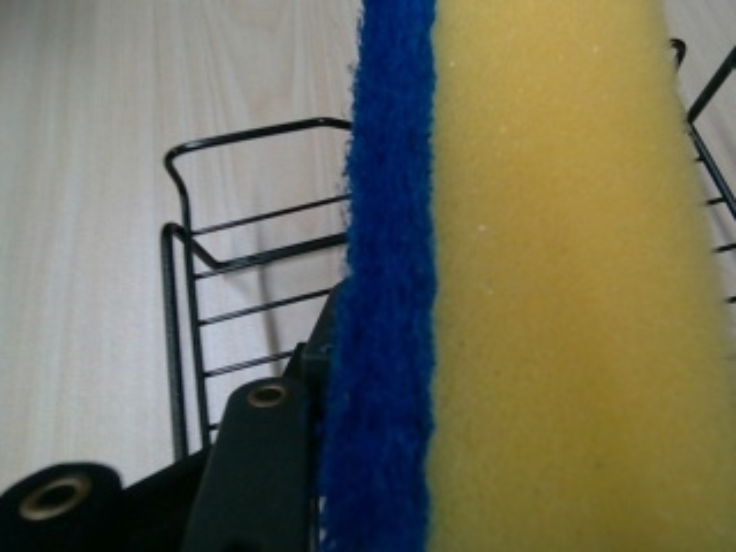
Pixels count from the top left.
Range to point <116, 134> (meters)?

0.258 meters

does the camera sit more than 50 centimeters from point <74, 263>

no

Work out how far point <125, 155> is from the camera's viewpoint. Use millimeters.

253 millimeters

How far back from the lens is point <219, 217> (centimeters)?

23.2 centimeters

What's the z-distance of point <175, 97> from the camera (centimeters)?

26.2 centimeters

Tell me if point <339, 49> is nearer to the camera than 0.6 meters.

yes

